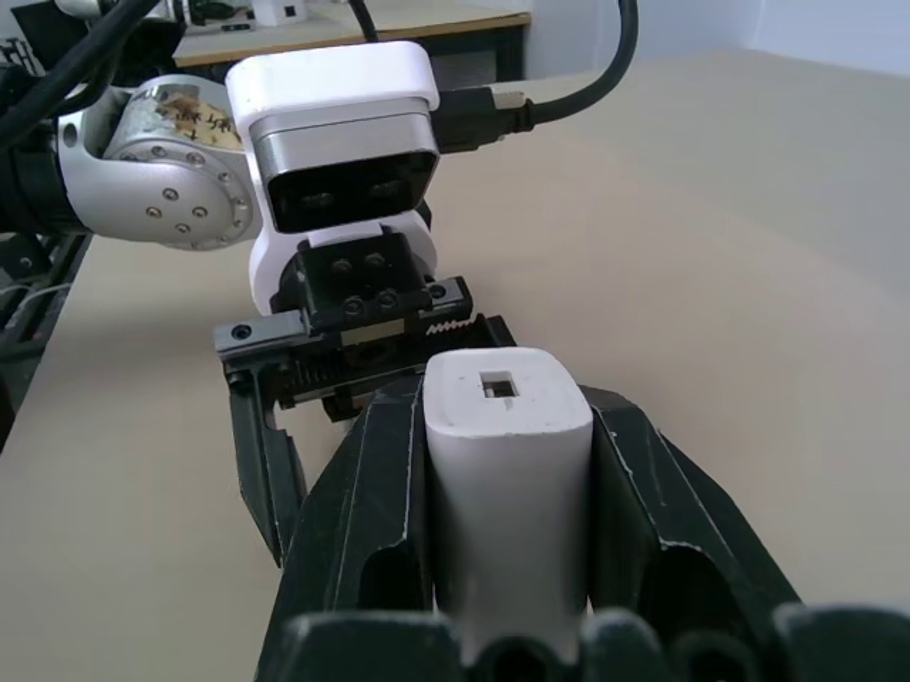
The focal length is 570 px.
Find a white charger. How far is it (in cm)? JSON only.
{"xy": [506, 412], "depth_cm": 7.3}
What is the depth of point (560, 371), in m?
0.085
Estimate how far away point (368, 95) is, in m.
0.132
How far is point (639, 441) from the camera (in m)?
0.071
